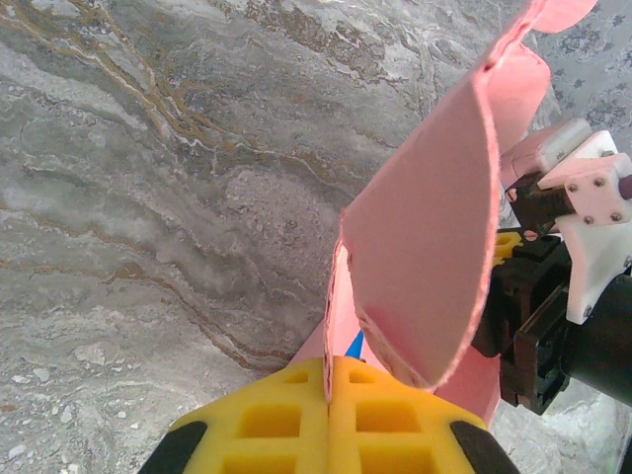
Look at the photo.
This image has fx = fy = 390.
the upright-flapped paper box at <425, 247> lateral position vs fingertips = right 1.5 cm
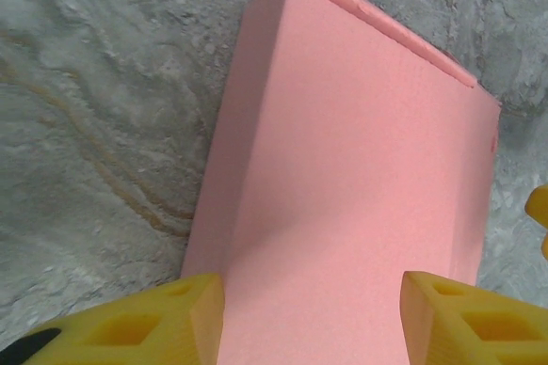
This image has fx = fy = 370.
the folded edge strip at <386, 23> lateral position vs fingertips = right 2.7 cm
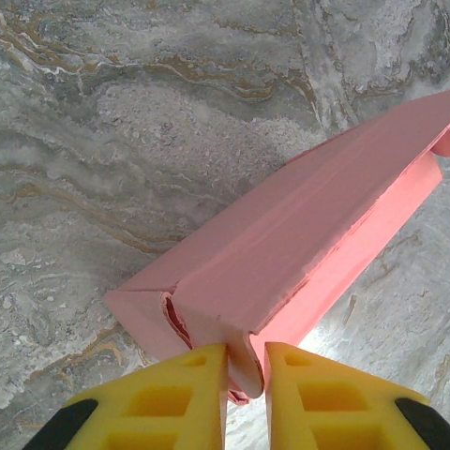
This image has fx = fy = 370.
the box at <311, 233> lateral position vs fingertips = right 2.1 cm
